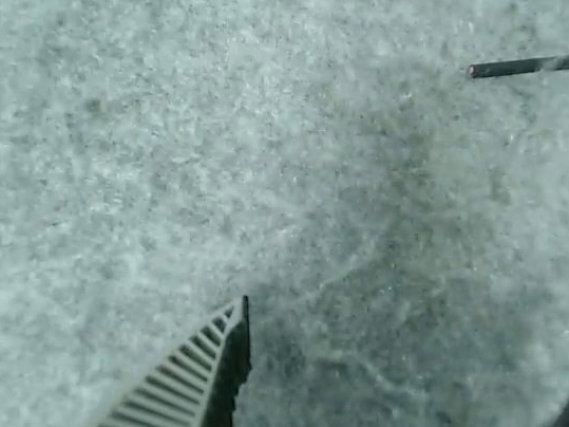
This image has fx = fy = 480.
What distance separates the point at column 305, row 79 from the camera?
Roughly 15.7 centimeters.
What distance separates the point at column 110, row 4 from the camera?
Roughly 15.6 centimeters.
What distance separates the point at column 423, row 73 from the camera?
Roughly 16.3 centimeters.
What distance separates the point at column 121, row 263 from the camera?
Roughly 13.7 centimeters.
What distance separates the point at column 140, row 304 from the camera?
Roughly 13.5 centimeters.
